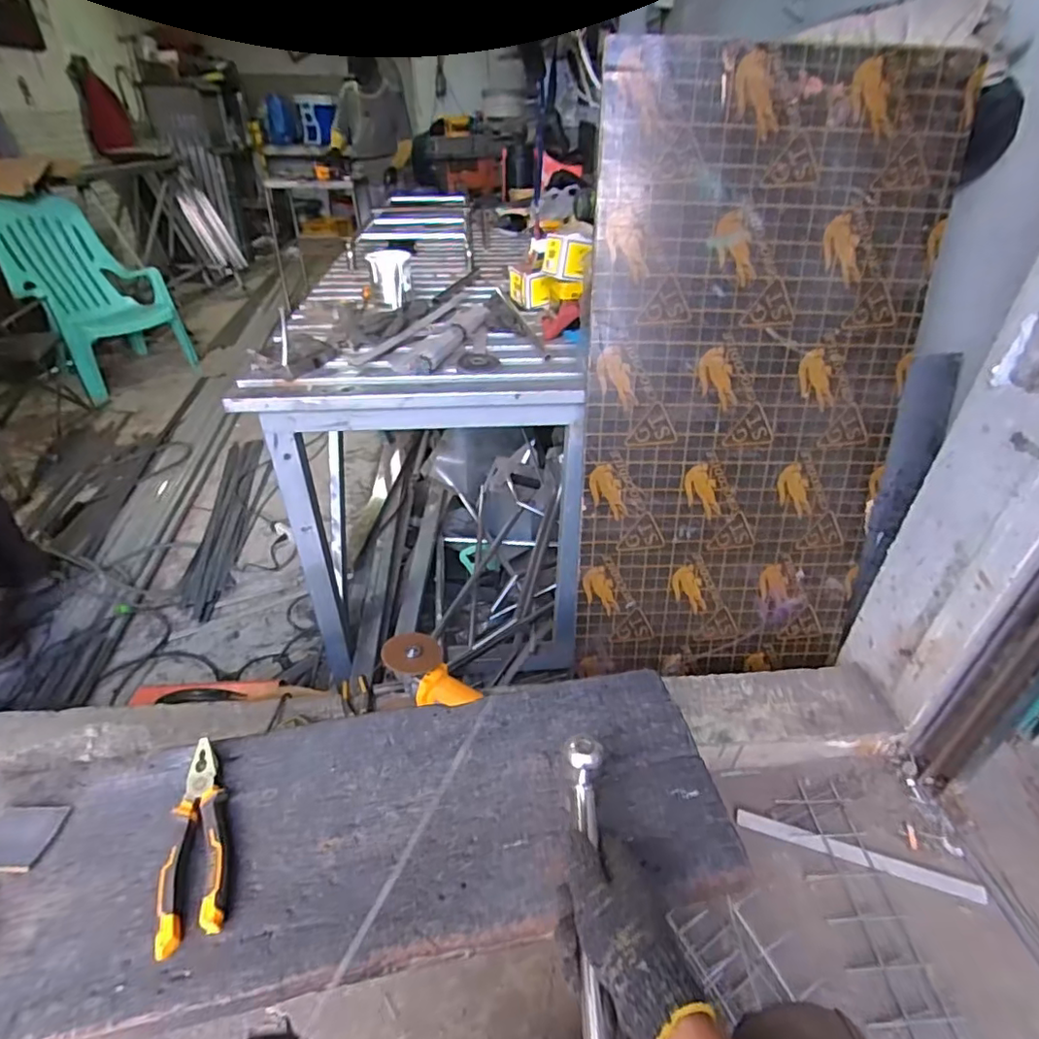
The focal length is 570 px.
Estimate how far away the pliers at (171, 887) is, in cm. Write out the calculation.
Edges: (196, 744), (181, 942)
Physical span across the line of sight ≈ 19.4 cm
Apparent span = √((196 - 181)² + (942 - 744)²) = 199 px
Depth = focal length · physical span / apparent span = 570 · 19.4 / 199 = 55.6 cm
